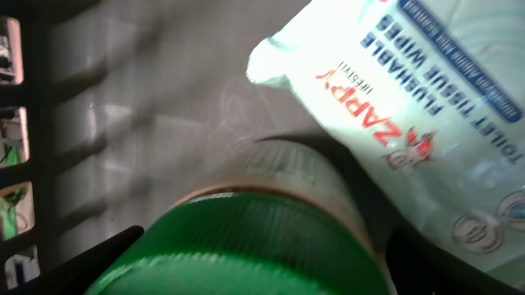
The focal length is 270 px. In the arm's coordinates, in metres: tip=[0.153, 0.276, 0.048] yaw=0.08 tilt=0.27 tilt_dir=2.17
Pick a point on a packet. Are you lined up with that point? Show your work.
Packet: at (402, 69)
Where the gripper would land: (271, 204)
Error right in the image ≈ 0.042 m
Error up in the image ≈ 0.061 m
Image right, in the arm's axes = (cos(yaw), sin(yaw)) = (cos(0.08), sin(0.08)) = (0.997, 0.080)
Image up, in the arm's axes = (-sin(yaw), cos(yaw)) = (-0.080, 0.997)
Move = error right × image right + error up × image up = 0.042 × (0.997, 0.080) + 0.061 × (-0.080, 0.997) = (0.037, 0.064) m
Goal = tip + move = (0.153, 0.276) + (0.037, 0.064) = (0.190, 0.340) m
Distance to move = √(0.037² + 0.064²) = 0.074 m
Lined up (within 0.02 m)? 0.074 ≥ 0.02, so no
